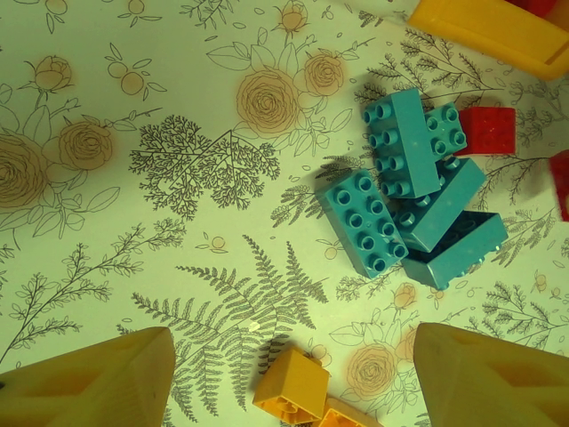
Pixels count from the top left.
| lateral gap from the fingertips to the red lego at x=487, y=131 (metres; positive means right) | 0.134 |
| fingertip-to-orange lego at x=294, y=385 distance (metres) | 0.125 |
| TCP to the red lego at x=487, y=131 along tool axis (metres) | 0.166 |
